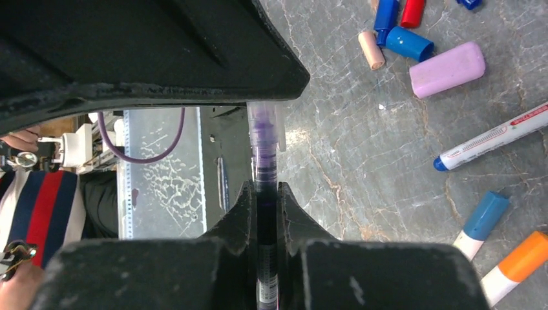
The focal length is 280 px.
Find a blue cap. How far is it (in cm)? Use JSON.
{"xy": [484, 219], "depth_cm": 16.9}
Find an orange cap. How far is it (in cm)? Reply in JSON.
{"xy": [528, 256], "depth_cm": 15.5}
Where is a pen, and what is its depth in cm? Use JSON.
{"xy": [531, 121], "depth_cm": 15.3}
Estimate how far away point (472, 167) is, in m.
0.182
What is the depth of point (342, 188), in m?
0.253
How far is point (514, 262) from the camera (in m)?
0.160
